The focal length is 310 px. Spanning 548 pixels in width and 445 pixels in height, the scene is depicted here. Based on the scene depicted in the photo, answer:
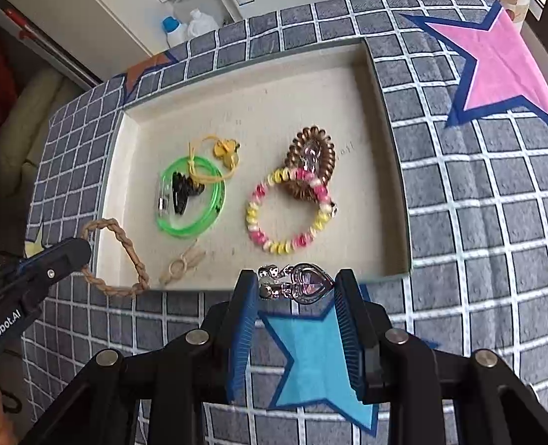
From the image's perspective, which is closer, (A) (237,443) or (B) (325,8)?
(A) (237,443)

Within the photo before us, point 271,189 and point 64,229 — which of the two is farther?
point 64,229

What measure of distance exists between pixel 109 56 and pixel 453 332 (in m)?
1.22

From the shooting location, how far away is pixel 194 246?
27.7 centimetres

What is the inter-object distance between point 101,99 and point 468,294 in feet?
1.80

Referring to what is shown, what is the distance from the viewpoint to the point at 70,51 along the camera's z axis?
788 mm

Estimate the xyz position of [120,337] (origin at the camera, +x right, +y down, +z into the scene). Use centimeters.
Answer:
(-17.0, 12.9, 29.0)

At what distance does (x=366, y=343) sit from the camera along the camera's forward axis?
72mm

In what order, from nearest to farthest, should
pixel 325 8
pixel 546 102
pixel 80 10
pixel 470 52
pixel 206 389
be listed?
1. pixel 206 389
2. pixel 546 102
3. pixel 470 52
4. pixel 325 8
5. pixel 80 10

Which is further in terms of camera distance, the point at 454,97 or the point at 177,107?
the point at 177,107

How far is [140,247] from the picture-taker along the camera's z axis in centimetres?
30.3

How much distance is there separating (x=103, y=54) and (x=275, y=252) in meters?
1.07

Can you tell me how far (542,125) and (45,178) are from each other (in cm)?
70.3

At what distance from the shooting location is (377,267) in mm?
218

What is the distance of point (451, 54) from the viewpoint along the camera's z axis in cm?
23.5

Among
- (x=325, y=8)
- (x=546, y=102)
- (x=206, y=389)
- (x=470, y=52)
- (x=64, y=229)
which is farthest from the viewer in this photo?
(x=64, y=229)

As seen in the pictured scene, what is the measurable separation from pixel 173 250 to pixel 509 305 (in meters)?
0.30

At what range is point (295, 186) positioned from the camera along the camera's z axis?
0.23m

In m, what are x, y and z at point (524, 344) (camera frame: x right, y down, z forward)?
(0.189, 0.099, 0.161)

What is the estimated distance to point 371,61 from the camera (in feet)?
0.75

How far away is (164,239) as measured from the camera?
0.960 feet

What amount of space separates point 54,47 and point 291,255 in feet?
3.73

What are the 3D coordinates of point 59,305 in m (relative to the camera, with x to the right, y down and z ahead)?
(-0.304, 0.121, 0.342)
